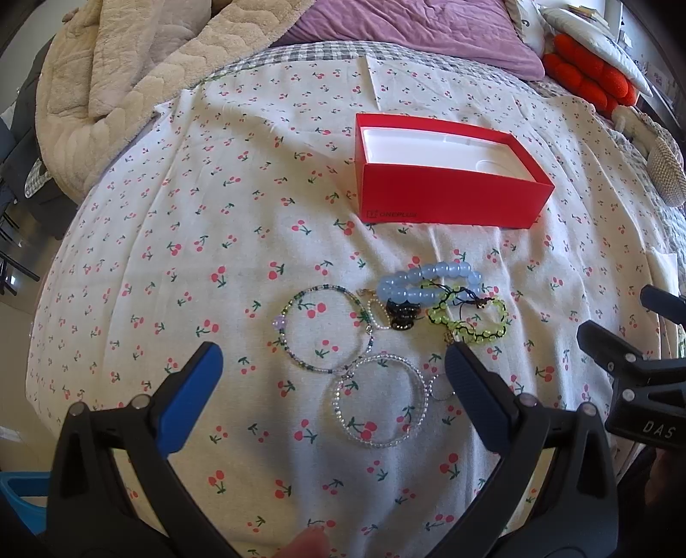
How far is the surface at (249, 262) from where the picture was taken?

19.7 cm

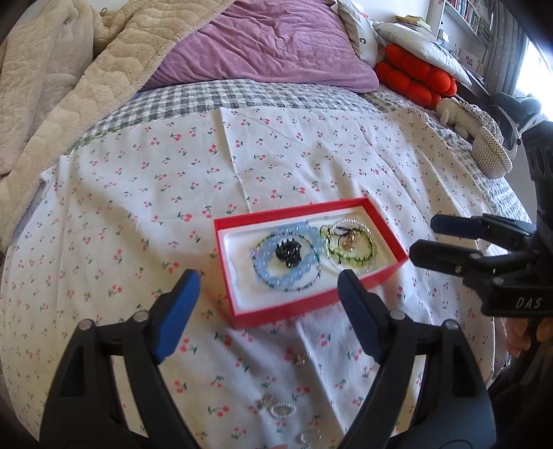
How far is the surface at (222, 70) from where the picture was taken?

45.0 cm

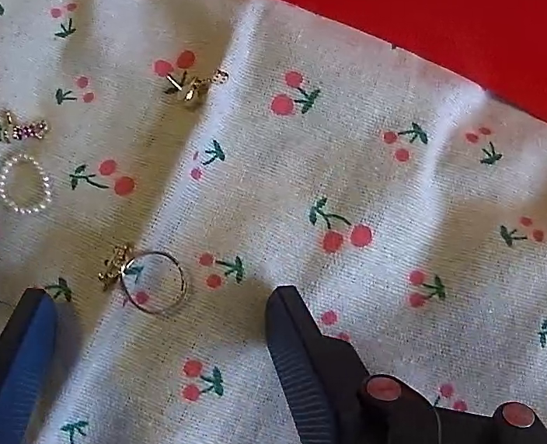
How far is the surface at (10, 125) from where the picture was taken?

12.9 cm

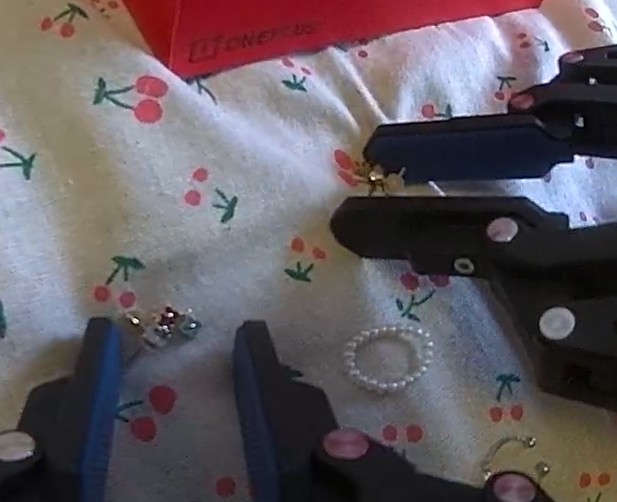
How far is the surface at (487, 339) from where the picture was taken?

14.2 cm

